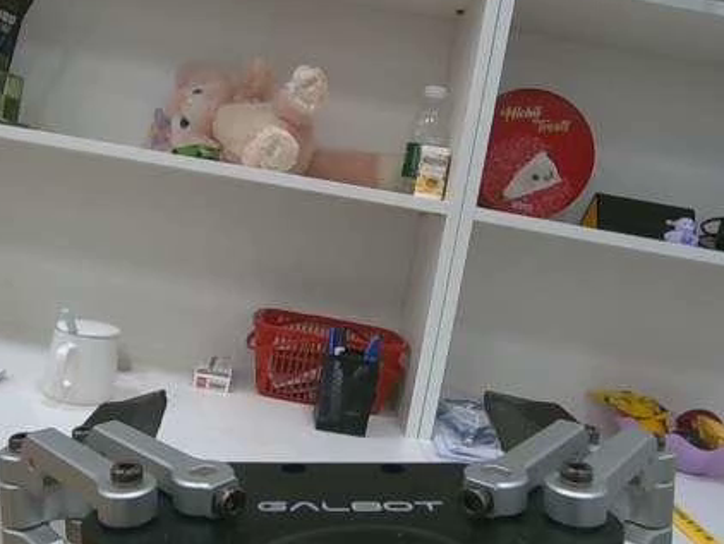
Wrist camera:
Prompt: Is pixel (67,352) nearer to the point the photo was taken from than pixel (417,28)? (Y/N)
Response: Y

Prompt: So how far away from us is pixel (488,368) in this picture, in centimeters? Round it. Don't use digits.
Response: one hundred twenty-four centimetres

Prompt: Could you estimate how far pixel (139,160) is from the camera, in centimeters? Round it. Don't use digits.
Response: ninety-three centimetres

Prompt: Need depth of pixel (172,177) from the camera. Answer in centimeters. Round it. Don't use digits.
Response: one hundred sixteen centimetres

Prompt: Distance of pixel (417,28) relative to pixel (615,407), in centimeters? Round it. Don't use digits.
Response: seventy-two centimetres

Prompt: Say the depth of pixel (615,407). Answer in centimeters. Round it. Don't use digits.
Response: one hundred sixteen centimetres

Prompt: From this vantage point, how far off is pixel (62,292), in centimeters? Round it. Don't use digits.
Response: one hundred seventeen centimetres

